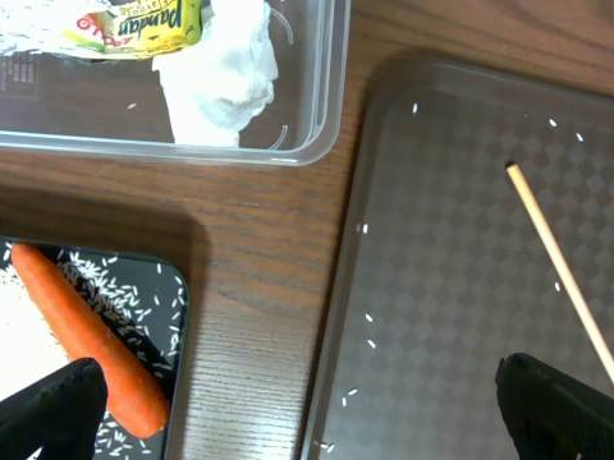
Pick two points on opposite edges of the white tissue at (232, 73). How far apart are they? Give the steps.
Real size ≈ 7.0 cm
Endpoints: (160, 73), (276, 73)
Size in the image = 276 - 160 = 116 px
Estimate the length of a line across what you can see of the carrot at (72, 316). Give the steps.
Real size ≈ 14.0 cm
Endpoints: (18, 244), (158, 430)
Size in the image = sqrt((158 - 18)^2 + (430 - 244)^2) = 233 px
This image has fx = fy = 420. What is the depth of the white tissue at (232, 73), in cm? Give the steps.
Depth = focal length * real size / size in the image = 420 * 7.0 / 116 = 25.3 cm
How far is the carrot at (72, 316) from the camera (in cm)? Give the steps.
Depth = focal length * real size / size in the image = 420 * 14.0 / 233 = 25.2 cm
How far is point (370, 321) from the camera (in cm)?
28.2
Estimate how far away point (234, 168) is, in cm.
27.4
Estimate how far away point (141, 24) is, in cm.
23.4
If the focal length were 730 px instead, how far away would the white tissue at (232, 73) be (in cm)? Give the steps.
Depth = focal length * real size / size in the image = 730 * 7.0 / 116 = 44.1 cm
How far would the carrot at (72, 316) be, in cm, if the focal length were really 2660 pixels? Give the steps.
Depth = focal length * real size / size in the image = 2660 * 14.0 / 233 = 159.8 cm
